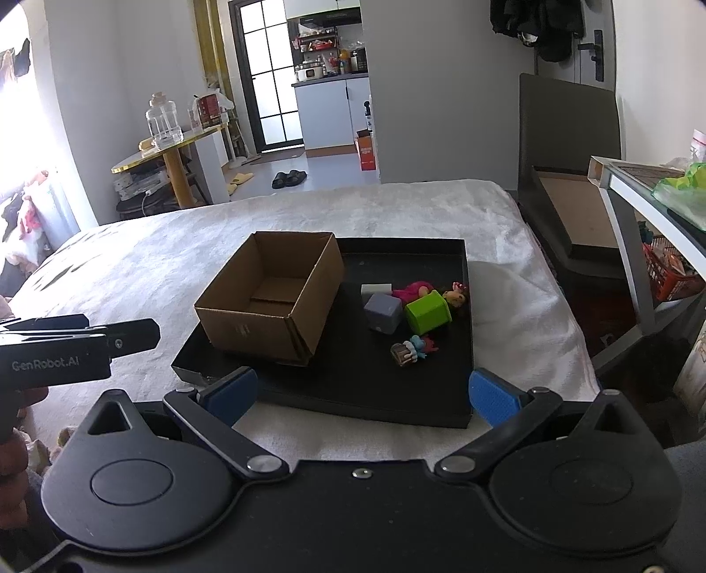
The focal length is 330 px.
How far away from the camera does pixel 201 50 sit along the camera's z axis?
239.7 centimetres

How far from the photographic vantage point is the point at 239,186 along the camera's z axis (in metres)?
2.520

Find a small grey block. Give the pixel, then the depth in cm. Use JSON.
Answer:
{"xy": [377, 289], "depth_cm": 47.8}

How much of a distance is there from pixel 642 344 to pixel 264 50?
146.11 inches

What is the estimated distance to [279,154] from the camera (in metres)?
3.169

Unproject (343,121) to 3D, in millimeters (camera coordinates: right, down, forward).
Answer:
(-173, -1497, 2664)

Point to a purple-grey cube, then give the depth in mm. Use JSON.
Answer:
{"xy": [382, 312], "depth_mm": 432}

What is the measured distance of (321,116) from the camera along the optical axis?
265.5 centimetres

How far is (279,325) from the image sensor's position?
0.364 meters

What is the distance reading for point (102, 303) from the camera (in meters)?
0.621

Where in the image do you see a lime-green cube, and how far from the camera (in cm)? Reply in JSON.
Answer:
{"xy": [428, 313], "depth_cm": 41.8}

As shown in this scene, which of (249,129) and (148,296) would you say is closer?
(148,296)

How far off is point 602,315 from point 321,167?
2.441 meters

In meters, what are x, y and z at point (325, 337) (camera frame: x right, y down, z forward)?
(-0.053, 0.070, 0.462)

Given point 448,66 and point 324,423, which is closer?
point 324,423

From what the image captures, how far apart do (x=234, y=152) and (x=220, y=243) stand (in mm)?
2966

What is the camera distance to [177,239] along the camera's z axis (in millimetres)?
844

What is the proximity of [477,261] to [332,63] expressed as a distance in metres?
2.816

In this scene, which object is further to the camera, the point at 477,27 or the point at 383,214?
the point at 477,27

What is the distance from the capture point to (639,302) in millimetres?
471
